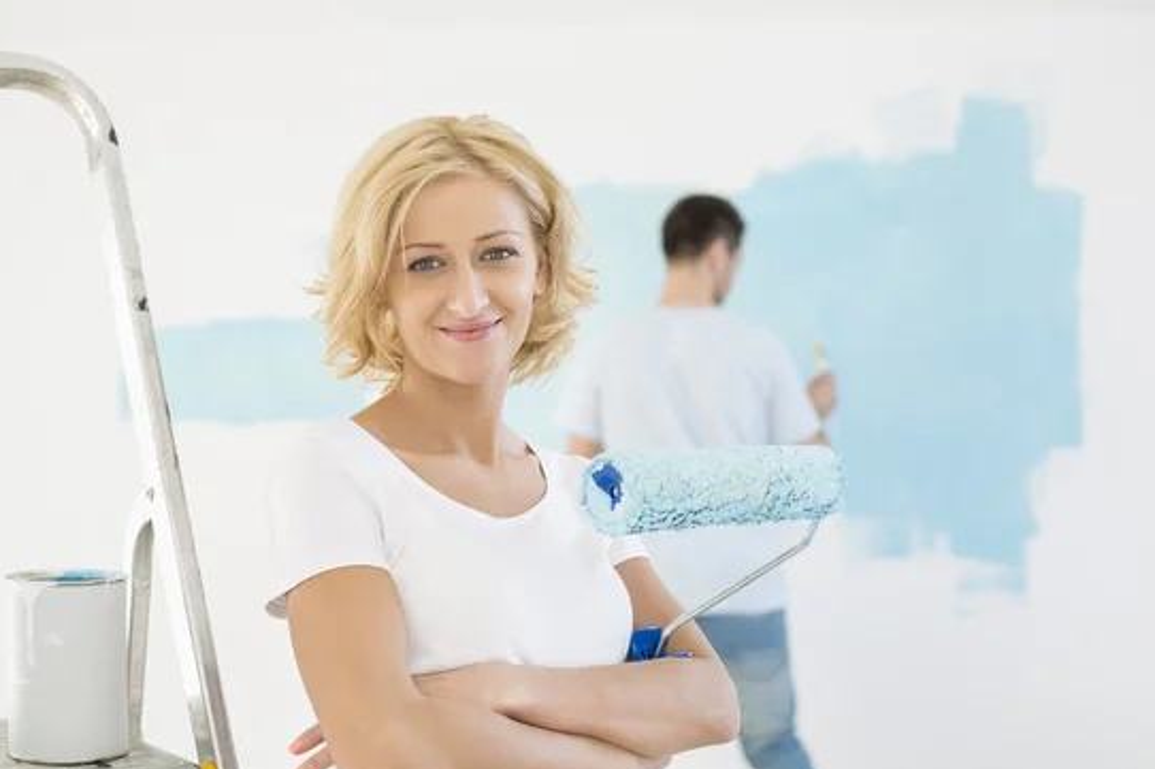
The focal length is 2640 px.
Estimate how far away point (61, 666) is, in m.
1.847
